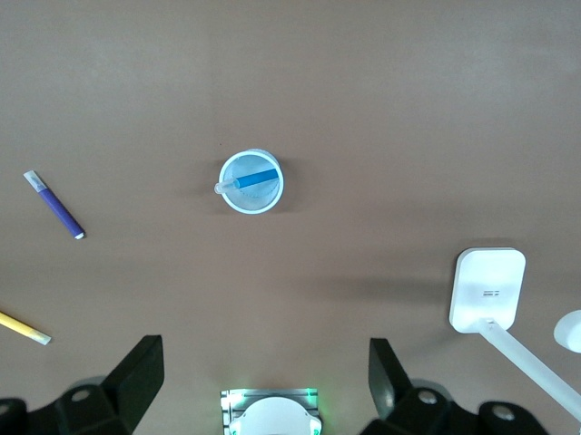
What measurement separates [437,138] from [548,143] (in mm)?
193

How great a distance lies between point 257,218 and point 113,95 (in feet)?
0.987

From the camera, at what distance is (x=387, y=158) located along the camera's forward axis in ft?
1.927

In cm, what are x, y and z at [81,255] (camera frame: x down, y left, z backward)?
(6.5, 37.7, -62.2)

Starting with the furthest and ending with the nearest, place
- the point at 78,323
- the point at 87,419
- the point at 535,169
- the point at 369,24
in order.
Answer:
the point at 78,323 > the point at 535,169 > the point at 369,24 > the point at 87,419

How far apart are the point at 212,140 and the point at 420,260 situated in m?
0.423

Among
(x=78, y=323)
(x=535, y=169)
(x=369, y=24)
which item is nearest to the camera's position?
(x=369, y=24)

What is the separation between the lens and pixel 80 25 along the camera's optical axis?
522 mm

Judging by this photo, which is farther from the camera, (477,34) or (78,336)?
(78,336)

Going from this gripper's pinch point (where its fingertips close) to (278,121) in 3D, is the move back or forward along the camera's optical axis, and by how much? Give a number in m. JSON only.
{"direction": "forward", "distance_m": 0.403}

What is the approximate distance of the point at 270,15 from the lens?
52.4 centimetres

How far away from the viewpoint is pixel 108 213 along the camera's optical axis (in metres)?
0.602

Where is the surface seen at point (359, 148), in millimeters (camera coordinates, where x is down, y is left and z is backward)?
(-117, -111, -582)

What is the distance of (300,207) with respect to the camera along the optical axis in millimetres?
607

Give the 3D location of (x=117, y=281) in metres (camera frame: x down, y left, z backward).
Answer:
(0.114, 0.319, -0.637)

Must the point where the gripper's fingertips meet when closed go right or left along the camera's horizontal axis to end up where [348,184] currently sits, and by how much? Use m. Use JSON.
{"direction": "right", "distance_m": 0.105}

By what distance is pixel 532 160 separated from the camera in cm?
59.4

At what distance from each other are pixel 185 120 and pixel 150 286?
12.12 inches

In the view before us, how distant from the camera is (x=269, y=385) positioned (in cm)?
70.8

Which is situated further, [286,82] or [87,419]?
[286,82]

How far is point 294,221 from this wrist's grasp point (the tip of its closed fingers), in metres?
0.454

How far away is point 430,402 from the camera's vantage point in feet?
0.331

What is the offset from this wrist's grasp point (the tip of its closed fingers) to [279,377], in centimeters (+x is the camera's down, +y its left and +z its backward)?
(26.0, 1.6, -54.0)

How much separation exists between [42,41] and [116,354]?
0.558 meters

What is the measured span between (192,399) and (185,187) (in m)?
0.441

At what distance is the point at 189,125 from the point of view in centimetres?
56.6
